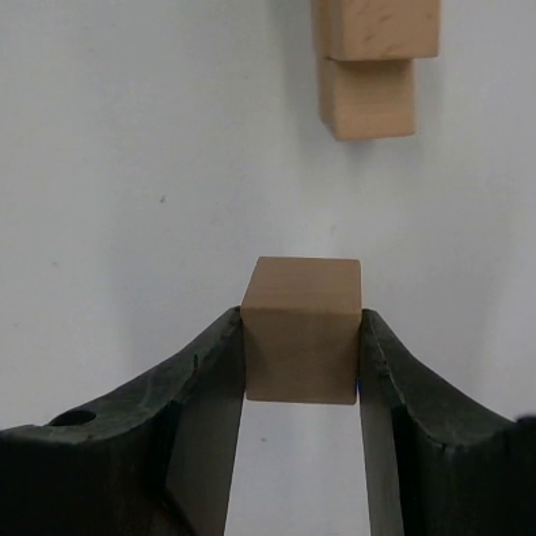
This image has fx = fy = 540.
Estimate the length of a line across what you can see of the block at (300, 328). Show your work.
Physical size ≈ 4.0 cm
Opposite edges: (298, 402), (302, 258)
Apparent size = √((302 - 298)² + (402 - 258)²) = 144 px
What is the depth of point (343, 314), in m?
0.133
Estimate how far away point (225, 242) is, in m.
0.286
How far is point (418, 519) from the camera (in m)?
0.061
